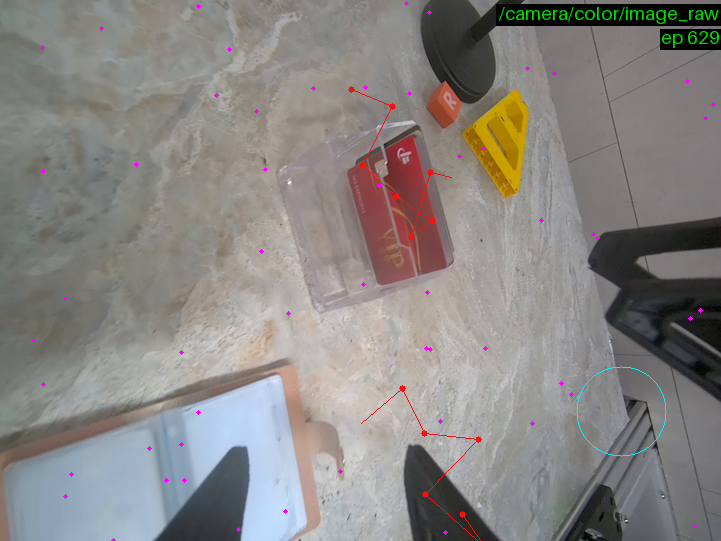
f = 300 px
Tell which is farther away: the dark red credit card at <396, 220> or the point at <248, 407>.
The dark red credit card at <396, 220>.
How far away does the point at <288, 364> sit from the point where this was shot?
20.5 cm.
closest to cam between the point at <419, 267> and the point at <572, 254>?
The point at <419, 267>.
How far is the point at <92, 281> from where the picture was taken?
14.6 cm.
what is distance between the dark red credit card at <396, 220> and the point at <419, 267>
3.6 cm.
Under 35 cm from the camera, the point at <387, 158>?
Yes.
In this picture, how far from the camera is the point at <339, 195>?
24.8 cm.
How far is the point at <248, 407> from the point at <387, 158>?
17.8 cm.
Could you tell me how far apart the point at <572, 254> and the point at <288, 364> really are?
48.6 cm.
